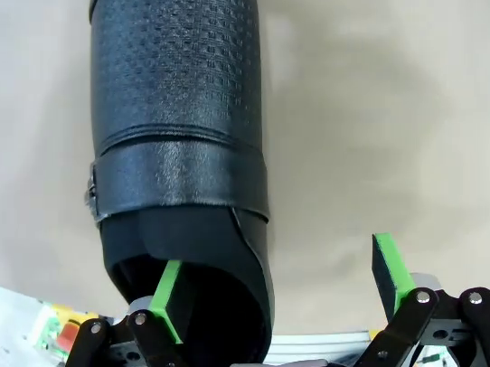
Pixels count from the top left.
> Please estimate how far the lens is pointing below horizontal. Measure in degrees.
62
